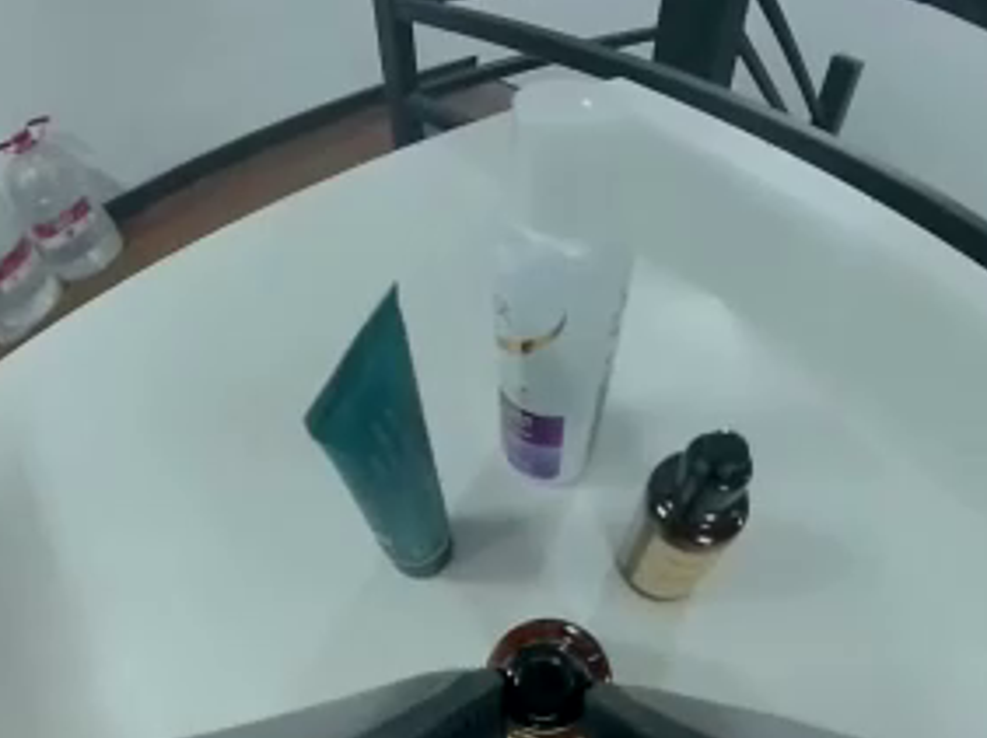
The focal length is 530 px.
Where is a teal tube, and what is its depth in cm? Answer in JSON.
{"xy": [365, 417], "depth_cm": 11.0}
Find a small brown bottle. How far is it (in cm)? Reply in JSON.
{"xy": [698, 491], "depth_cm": 13.3}
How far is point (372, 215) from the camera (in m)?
0.314
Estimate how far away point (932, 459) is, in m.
0.223
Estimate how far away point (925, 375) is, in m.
0.255
